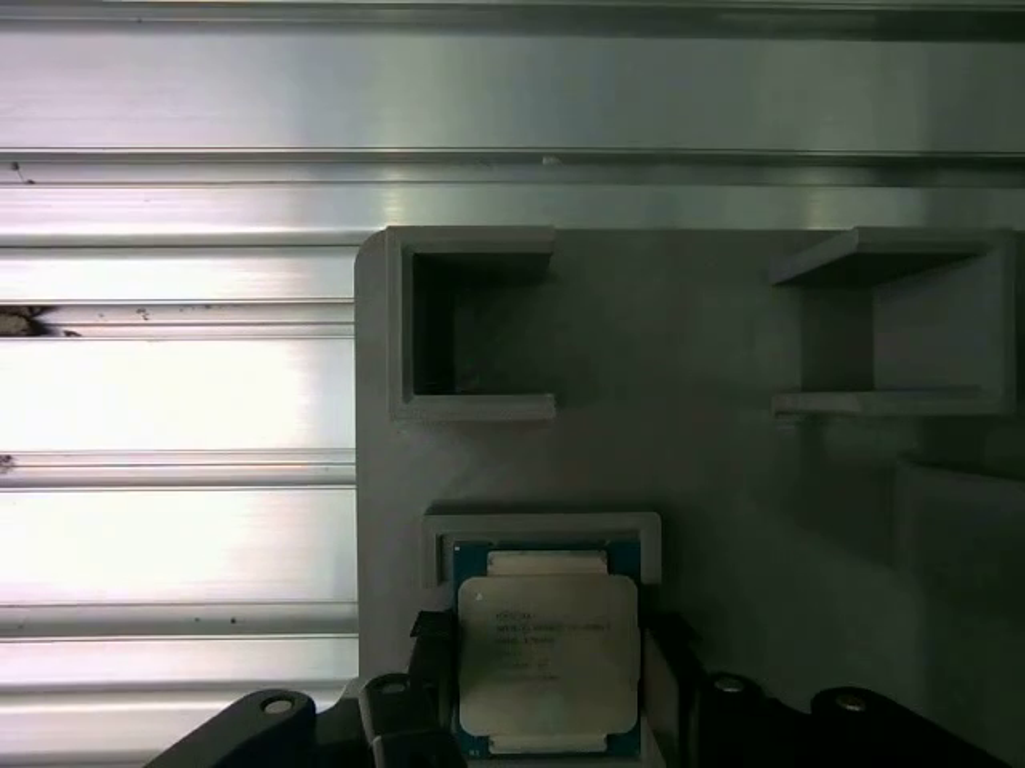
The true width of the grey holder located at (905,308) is 0.046 meters.
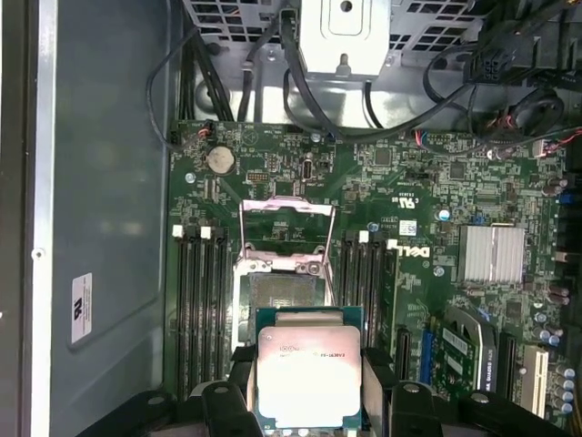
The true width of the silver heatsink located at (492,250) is 0.047 meters.
